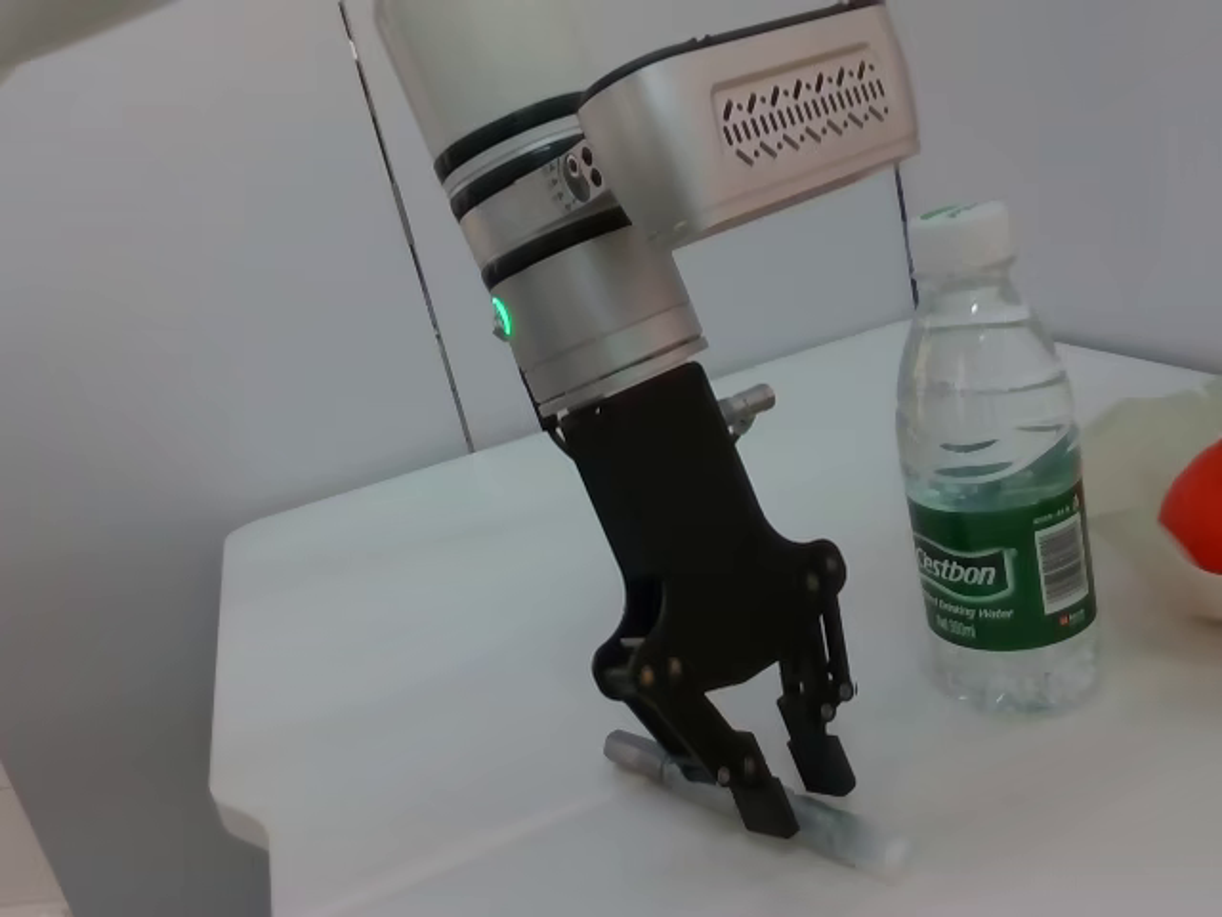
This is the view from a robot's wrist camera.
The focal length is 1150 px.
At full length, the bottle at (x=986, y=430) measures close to 0.175 meters.
